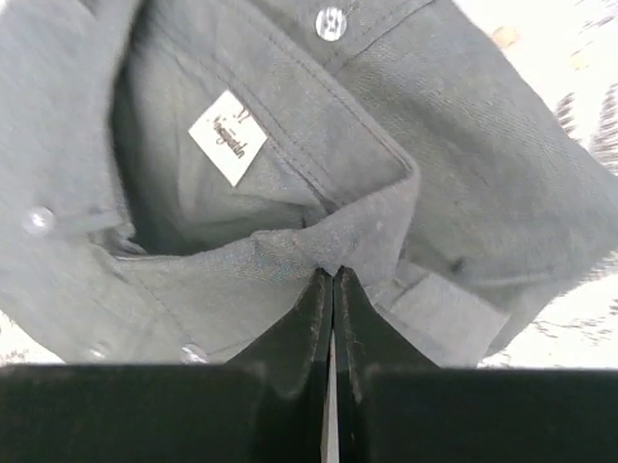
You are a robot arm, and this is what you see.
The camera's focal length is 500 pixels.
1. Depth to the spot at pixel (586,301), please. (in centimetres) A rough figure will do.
22 cm.
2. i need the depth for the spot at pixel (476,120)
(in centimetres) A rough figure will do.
18 cm.
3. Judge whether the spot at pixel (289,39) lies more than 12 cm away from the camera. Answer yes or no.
Yes.
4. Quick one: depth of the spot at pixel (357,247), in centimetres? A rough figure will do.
16 cm.
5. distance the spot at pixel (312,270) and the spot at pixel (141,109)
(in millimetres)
117 mm.
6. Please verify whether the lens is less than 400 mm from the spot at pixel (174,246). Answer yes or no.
Yes.
